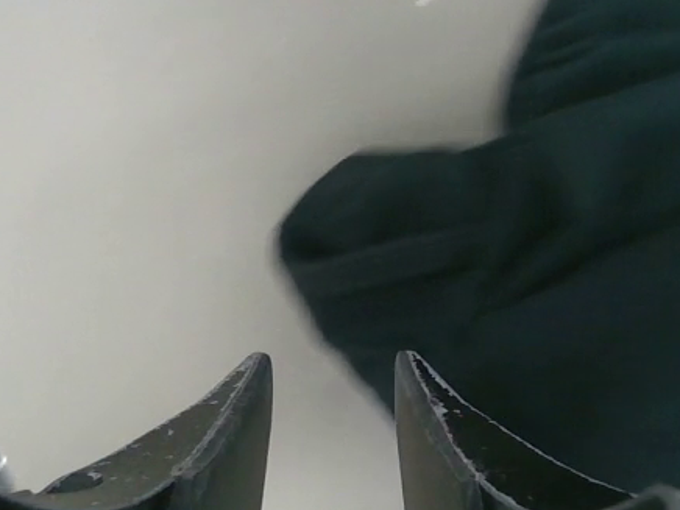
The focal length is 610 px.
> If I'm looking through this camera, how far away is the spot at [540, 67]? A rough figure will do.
about 19 cm
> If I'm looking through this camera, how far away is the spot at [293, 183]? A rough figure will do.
about 20 cm
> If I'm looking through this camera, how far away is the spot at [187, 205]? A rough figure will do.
about 20 cm
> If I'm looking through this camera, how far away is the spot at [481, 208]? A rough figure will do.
about 18 cm
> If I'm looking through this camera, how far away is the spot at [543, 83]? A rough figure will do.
about 19 cm
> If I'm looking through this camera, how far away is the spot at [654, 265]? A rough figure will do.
about 18 cm
